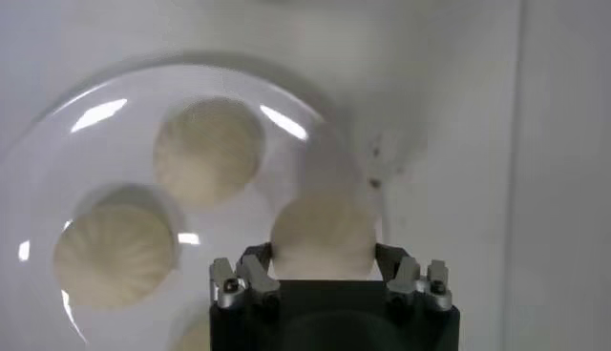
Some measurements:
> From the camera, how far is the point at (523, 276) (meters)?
Around 0.269 m.
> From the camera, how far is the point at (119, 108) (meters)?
Around 0.278 m.
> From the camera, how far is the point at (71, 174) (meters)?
Around 0.279 m.
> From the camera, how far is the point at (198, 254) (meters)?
Around 0.301 m.
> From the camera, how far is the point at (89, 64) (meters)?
Around 0.293 m.
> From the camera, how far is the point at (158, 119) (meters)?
Around 0.284 m.
